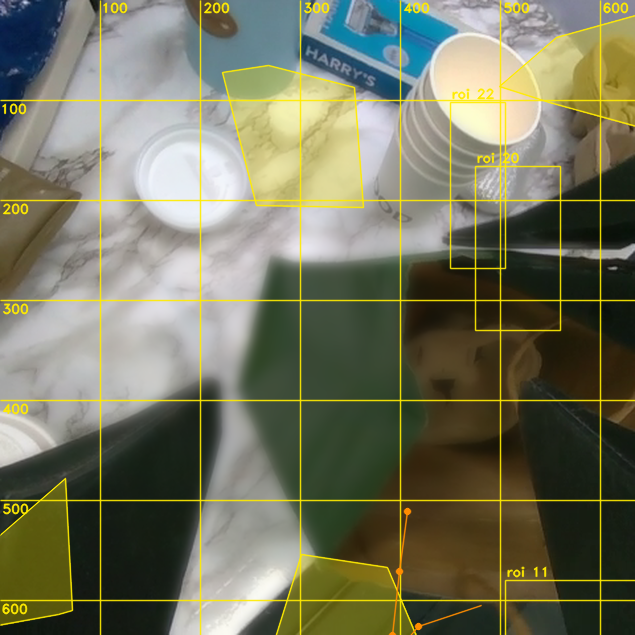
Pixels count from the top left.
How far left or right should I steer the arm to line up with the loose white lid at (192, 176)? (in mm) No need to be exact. left: 164 mm
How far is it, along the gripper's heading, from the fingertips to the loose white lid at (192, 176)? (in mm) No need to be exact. about 297 mm
